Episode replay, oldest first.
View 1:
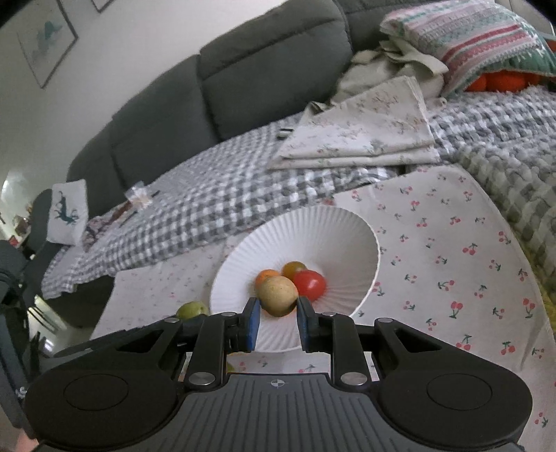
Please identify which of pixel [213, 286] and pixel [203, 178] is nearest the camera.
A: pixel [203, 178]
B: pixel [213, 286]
B: pixel [213, 286]
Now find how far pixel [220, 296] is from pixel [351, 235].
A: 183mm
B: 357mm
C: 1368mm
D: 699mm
A: 183mm
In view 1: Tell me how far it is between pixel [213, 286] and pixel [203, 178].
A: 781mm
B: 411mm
B: 411mm
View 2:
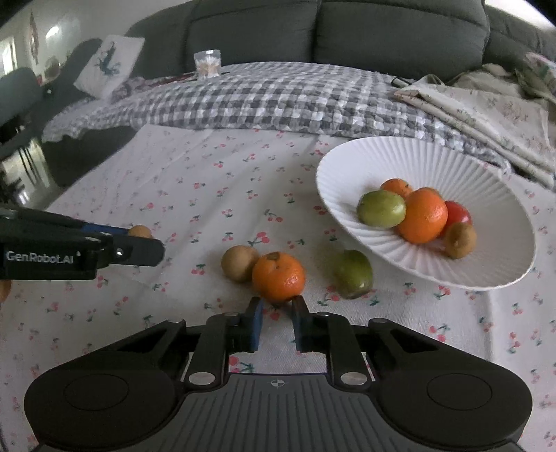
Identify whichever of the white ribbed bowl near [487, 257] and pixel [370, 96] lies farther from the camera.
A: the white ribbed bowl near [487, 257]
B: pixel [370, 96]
B: pixel [370, 96]
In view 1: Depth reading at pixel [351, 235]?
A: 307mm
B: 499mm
A: 307mm
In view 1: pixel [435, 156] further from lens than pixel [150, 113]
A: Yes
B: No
B: No
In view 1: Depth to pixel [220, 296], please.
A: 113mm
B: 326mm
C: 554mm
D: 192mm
B: 326mm
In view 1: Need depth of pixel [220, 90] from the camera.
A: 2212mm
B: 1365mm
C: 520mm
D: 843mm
D: 843mm
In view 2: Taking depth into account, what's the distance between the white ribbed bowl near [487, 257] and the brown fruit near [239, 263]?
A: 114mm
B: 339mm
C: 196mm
C: 196mm
